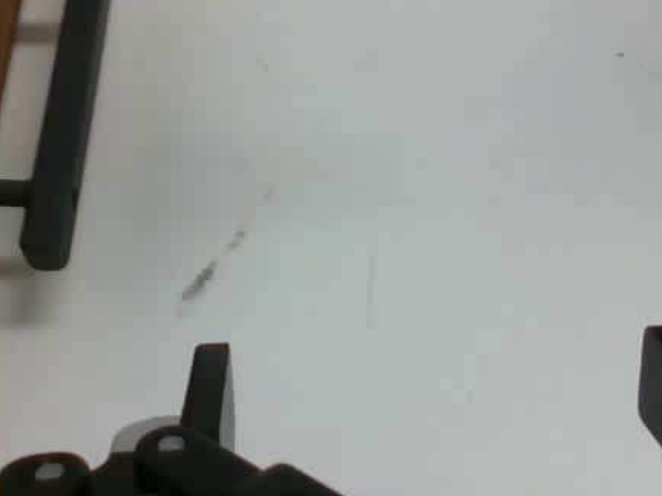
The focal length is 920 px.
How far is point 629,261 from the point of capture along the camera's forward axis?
377mm

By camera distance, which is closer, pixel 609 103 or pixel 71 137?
pixel 71 137

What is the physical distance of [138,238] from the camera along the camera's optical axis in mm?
387

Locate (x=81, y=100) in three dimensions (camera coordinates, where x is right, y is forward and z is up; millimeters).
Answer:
(-91, 335, 54)

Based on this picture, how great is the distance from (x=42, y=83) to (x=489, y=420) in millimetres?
250

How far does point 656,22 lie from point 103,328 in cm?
28.2

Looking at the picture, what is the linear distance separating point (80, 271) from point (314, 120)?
0.123 m

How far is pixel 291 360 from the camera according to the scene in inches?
14.15

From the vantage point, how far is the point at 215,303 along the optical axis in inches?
14.63

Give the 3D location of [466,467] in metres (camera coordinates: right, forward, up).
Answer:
(0.049, 0.339, -0.080)

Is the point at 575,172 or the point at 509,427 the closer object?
the point at 509,427

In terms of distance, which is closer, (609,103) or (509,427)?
(509,427)

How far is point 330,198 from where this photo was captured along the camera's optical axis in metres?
0.395

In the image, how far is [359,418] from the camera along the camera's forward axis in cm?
34.8

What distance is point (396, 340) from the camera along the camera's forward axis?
0.363 meters

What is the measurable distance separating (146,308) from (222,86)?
115 millimetres

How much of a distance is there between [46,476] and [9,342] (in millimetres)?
255

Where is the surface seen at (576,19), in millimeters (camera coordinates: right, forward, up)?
(112, 435, 105)

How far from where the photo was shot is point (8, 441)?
0.344 m

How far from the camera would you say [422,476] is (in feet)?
1.108

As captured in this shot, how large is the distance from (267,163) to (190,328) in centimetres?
8.4
